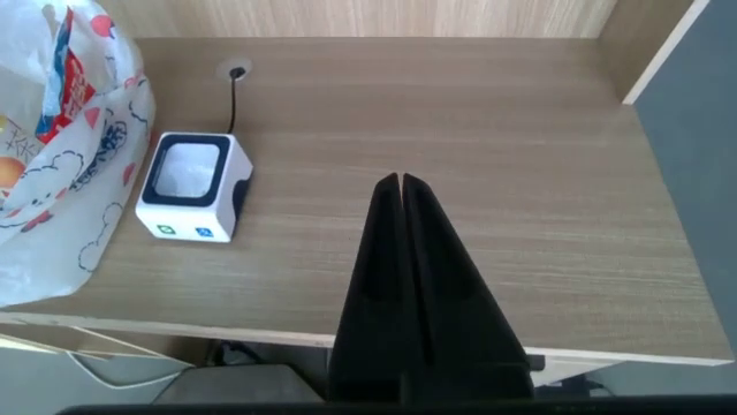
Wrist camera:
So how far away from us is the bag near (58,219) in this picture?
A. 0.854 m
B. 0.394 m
B
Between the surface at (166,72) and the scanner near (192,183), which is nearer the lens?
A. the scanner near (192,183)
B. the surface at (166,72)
A
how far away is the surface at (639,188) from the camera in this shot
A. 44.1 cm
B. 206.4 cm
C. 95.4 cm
A
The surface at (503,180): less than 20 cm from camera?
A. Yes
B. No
B
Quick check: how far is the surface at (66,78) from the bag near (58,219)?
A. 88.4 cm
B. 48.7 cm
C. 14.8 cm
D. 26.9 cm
C
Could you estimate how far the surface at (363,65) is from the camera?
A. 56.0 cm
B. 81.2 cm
A
